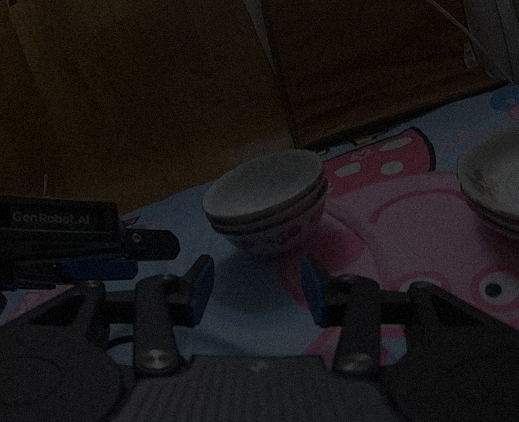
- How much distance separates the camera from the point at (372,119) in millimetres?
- From the viewpoint of this photo, the point at (372,119) is 432 millimetres away.
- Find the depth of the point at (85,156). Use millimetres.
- The camera sees the point at (85,156) at a depth of 569 millimetres.
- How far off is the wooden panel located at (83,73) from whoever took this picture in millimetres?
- The distance between the lens and the wooden panel located at (83,73) is 505 millimetres.
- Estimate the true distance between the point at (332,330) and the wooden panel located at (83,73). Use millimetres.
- The distance from the point at (332,330) to the wooden panel located at (83,73) is 573 millimetres.
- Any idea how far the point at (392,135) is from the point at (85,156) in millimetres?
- The distance from the point at (392,135) to the point at (85,156) is 523 millimetres.
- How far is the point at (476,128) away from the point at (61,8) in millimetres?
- The Euclidean distance from the point at (476,128) to the point at (61,8) measures 669 millimetres.
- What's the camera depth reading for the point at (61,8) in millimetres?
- The camera is separated from the point at (61,8) by 449 millimetres.
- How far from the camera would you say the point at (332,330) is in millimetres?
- In this image, the depth of the point at (332,330) is roughly 168 millimetres.
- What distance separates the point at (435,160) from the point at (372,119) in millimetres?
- The actual distance between the point at (435,160) and the point at (372,119) is close to 168 millimetres.
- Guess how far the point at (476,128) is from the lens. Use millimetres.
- From the viewpoint of this photo, the point at (476,128) is 302 millimetres away.
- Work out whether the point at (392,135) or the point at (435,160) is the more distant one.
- Comparing the point at (435,160) and the point at (392,135), the more distant object is the point at (392,135).
